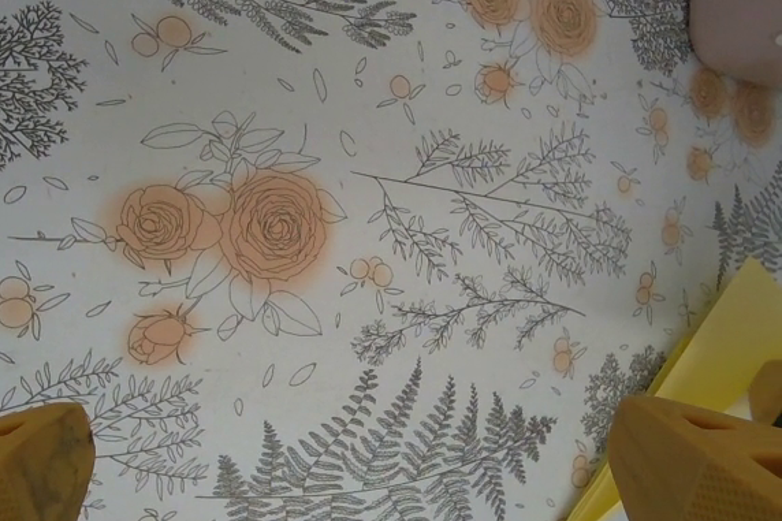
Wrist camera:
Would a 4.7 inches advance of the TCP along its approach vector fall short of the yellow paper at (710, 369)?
Yep.
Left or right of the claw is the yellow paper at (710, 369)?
Right.
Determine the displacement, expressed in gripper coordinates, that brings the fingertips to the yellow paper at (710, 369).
Right 7.6 inches / down 4.6 inches / forward 6.1 inches.
